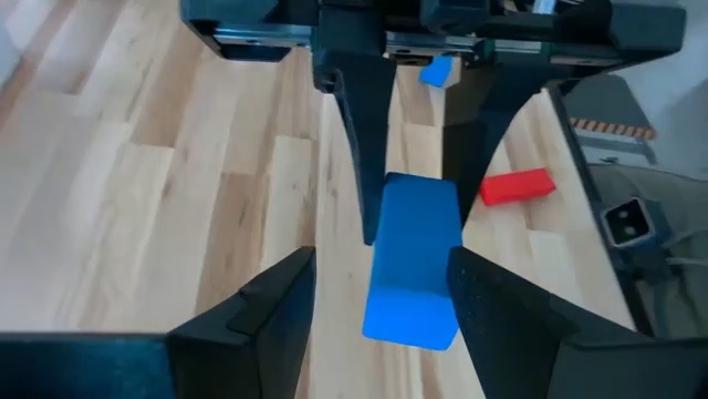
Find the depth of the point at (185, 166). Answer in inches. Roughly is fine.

Maybe 13 in.

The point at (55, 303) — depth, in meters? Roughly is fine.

About 0.25 m from the camera.

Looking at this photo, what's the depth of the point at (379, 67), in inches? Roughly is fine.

Depth: 5 in.

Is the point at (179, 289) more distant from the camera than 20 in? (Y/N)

N

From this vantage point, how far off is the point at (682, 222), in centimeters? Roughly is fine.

59 cm from the camera.

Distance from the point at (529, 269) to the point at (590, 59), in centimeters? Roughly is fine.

They're about 26 cm apart.

